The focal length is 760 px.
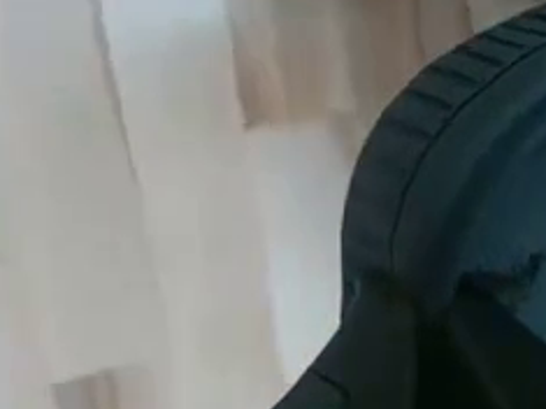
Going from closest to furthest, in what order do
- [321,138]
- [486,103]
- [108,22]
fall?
[486,103]
[108,22]
[321,138]

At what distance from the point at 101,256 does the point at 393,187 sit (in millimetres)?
202

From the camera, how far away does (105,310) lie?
0.29m

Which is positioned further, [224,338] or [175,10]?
[224,338]

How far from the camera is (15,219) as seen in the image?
0.903ft

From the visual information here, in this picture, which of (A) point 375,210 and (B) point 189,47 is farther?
(B) point 189,47

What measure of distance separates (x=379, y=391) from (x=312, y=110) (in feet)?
0.77

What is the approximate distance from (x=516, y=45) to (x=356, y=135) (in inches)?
8.01

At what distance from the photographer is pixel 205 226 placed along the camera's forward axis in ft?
0.97

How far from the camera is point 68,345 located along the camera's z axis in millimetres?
290

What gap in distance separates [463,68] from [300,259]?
0.693 ft

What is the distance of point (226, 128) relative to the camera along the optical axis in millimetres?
289

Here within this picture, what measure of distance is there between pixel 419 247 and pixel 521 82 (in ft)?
0.08

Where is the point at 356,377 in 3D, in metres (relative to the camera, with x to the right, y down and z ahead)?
(0.008, 0.016, 0.072)

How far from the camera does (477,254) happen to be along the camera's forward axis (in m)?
0.10

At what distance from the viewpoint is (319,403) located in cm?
6.7

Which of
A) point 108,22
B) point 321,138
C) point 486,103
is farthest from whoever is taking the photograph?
point 321,138

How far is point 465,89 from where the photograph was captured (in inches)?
3.92

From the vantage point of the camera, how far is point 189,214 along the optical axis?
292mm

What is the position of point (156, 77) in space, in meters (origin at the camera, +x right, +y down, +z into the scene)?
(-0.041, -0.046, 0.278)

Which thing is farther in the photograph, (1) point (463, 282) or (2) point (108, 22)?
(2) point (108, 22)

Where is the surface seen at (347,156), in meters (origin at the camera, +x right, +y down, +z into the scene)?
(0.031, -0.019, 0.305)
